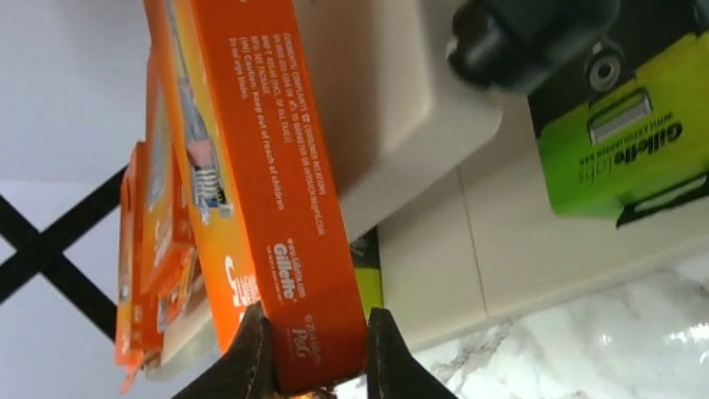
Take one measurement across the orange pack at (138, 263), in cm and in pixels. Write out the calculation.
Actual span ≈ 18.5 cm
Opposite edges: (138, 143), (138, 368)
Span in the image = 368 − 143 = 225 px
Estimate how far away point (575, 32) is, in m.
0.113
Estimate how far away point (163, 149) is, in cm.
32.9
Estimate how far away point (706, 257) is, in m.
0.300
